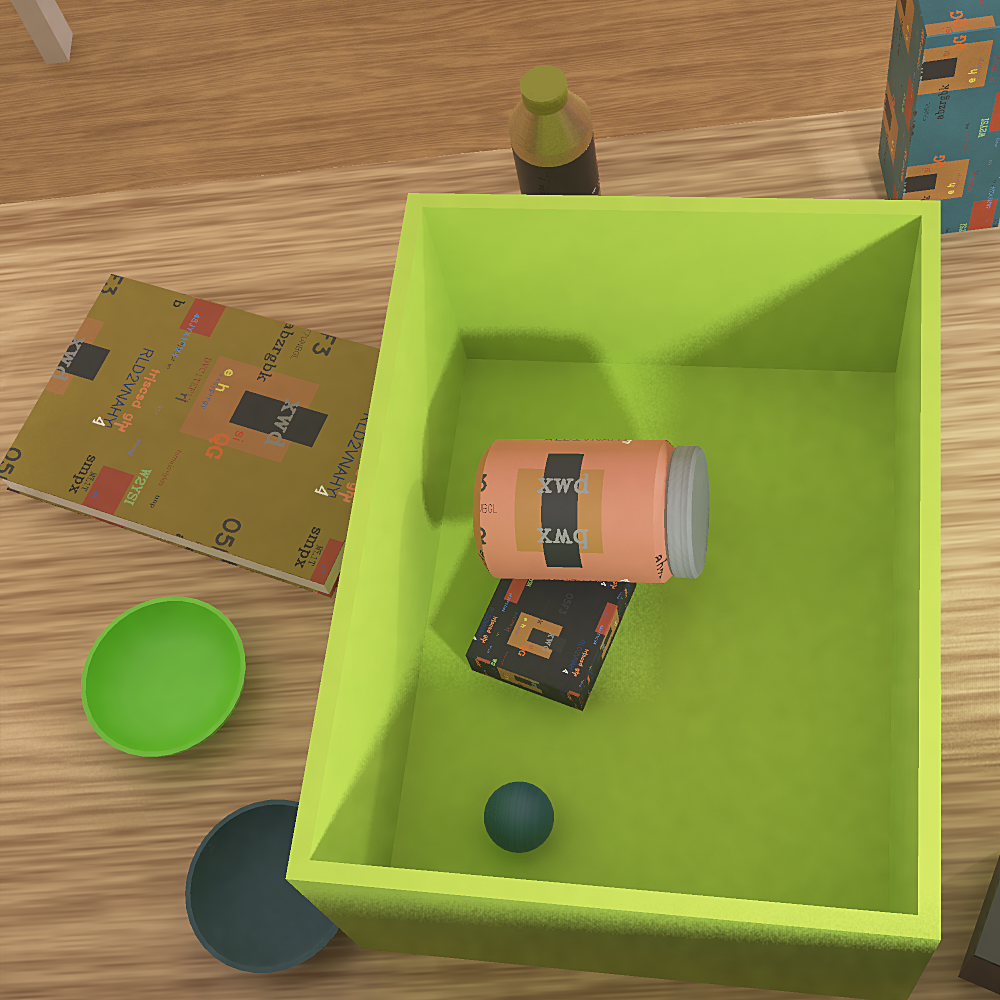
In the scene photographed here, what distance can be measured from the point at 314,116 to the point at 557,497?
1492mm

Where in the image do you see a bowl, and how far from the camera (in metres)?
(253, 893), 0.917 metres

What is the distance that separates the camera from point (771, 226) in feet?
2.924

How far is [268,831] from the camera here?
3.033 feet

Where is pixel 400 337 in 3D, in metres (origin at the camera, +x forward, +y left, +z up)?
(0.878, 0.055, 0.090)

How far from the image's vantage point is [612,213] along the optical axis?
89.8cm

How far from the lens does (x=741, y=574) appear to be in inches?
38.02

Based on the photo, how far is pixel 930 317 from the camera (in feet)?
2.743

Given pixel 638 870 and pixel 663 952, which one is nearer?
pixel 663 952

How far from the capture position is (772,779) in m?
0.907

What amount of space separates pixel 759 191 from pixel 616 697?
0.381 m

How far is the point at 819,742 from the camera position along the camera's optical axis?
91.2 centimetres

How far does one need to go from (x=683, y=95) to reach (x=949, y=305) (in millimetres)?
1206

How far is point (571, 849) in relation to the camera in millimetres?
904

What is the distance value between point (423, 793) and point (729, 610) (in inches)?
8.41

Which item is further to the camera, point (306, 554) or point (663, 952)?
point (306, 554)

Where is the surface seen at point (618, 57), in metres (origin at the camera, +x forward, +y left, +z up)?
(2.207, -0.165, 0.617)

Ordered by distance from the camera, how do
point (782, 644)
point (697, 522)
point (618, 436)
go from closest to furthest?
point (697, 522) < point (782, 644) < point (618, 436)
